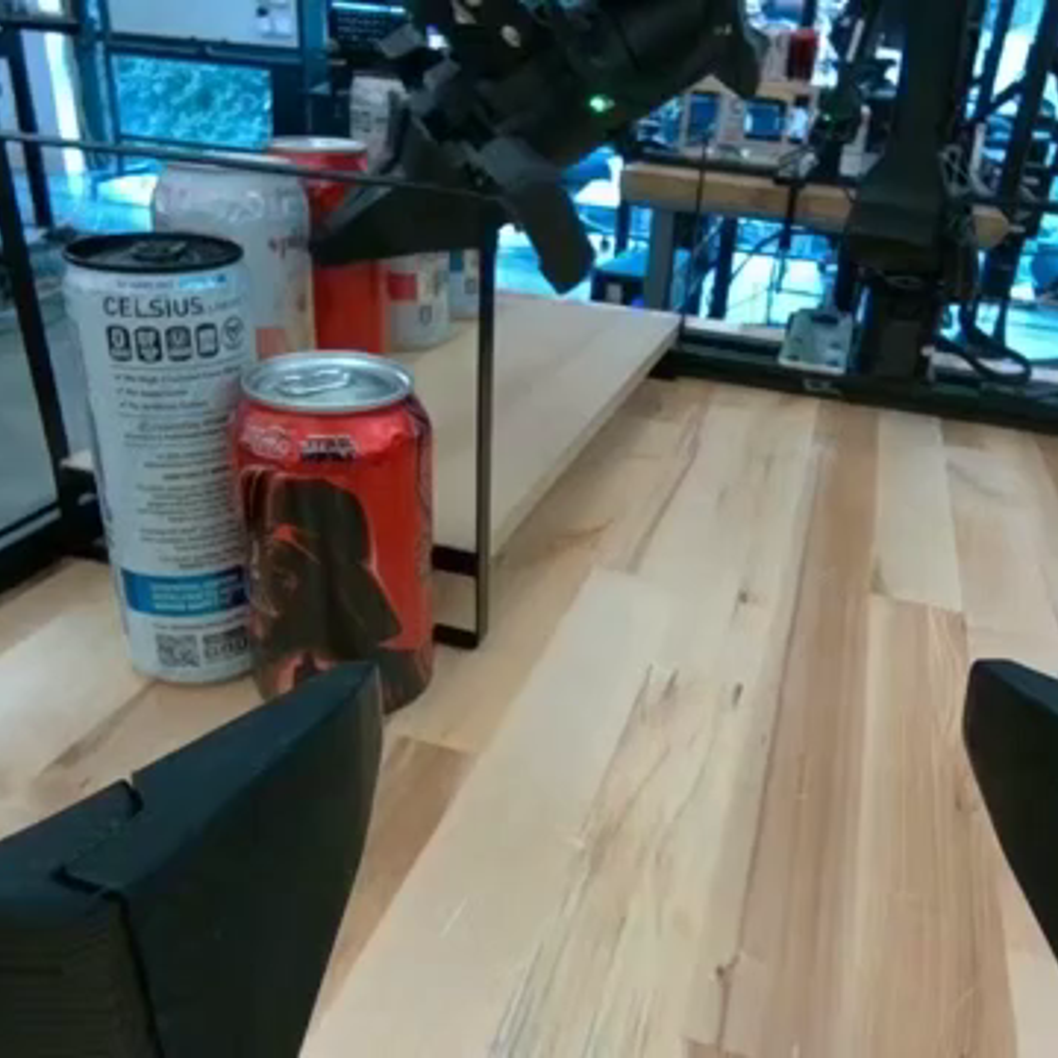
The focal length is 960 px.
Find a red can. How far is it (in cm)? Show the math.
Position in the image: (333, 451)
Edge pixels: (249, 533), (431, 530)
Apparent size = √((431 − 249)² + (533 − 530)²) = 182 px
True size ≈ 5.9 cm
Depth = focal length × true size / apparent size = 960 × 5.9 / 182 = 31.1 cm
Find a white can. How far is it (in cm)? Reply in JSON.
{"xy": [230, 204], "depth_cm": 34.6}
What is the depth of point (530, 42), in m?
0.384
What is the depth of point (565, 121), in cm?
39.0
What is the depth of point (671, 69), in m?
0.395
